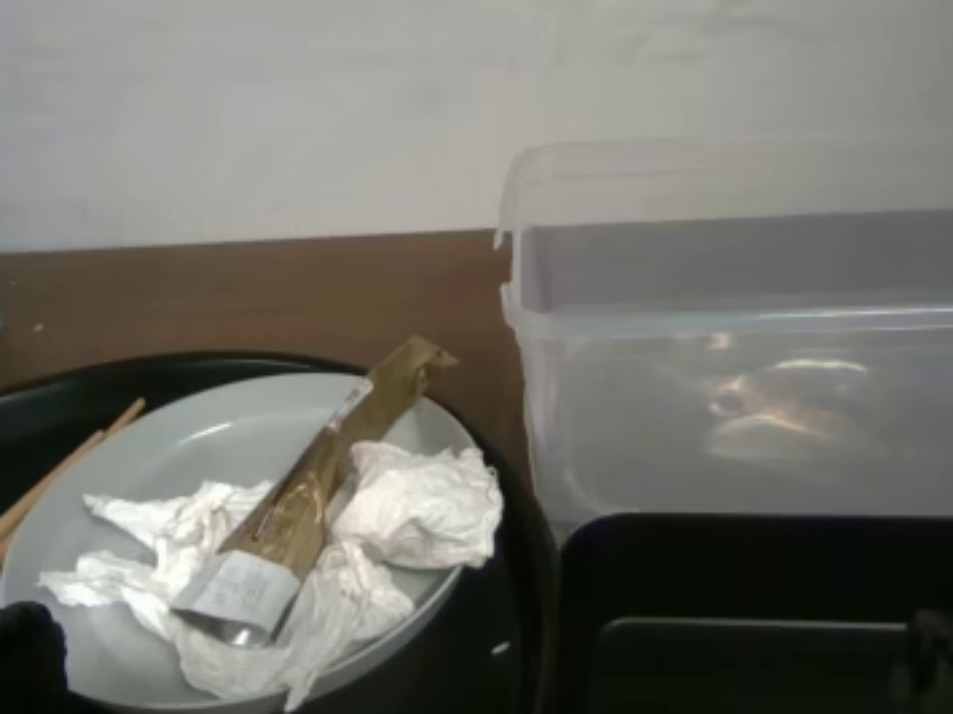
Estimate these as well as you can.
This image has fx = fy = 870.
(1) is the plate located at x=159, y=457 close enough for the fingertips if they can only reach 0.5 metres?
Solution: Yes.
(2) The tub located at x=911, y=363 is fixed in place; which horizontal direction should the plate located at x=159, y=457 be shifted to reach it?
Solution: right
